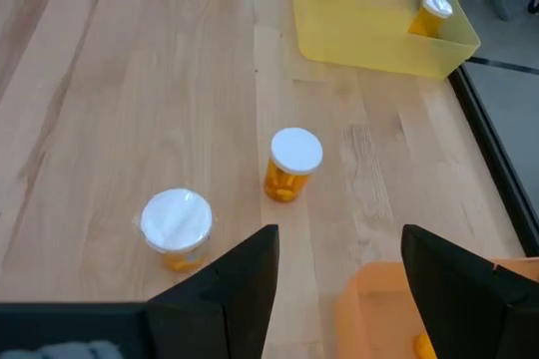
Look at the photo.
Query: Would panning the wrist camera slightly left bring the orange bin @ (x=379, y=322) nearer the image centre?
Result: No.
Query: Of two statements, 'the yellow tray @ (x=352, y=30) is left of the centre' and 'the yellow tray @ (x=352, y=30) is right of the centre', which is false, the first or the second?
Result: The first.
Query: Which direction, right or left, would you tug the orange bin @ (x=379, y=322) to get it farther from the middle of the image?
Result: Right.
